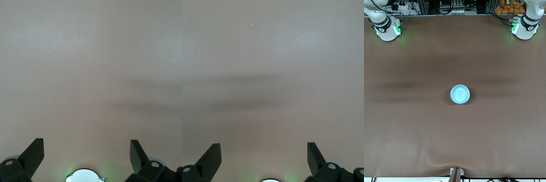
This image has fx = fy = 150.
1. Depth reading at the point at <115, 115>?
About 638 mm from the camera.
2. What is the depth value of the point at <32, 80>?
I'd say 635 mm.
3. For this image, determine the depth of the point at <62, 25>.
About 576 mm from the camera.
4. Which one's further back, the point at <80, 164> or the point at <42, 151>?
The point at <80, 164> is more distant.
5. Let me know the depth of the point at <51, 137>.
I'd say 687 mm.
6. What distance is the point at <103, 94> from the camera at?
The point at <103, 94> sits about 622 mm away.
